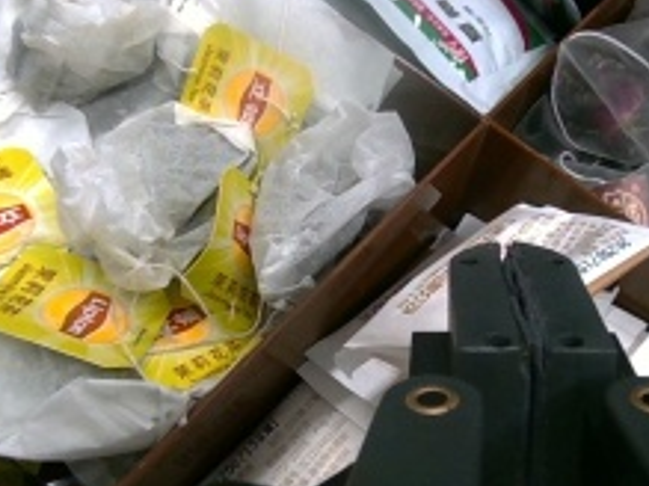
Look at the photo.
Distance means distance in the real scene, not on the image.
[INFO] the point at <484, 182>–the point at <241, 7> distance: 8 cm.
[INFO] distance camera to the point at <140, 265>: 13 cm.
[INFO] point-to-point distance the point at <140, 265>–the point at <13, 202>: 4 cm.
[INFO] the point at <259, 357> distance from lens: 13 cm.
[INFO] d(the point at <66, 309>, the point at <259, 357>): 4 cm.
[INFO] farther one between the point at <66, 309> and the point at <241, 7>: The point at <241, 7>.
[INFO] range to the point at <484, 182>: 17 cm.
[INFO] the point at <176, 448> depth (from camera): 12 cm.
